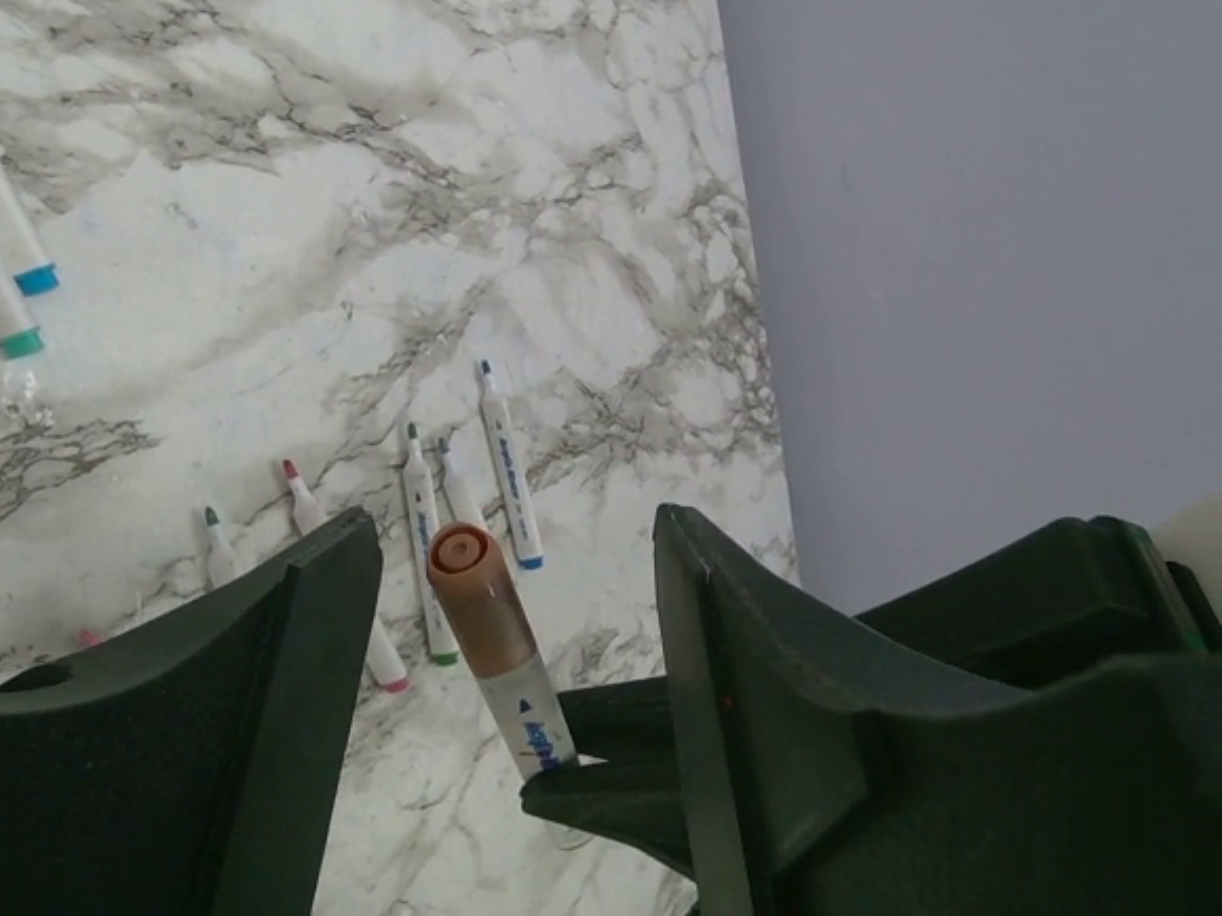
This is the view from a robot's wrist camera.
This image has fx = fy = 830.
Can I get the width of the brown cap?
1.2cm
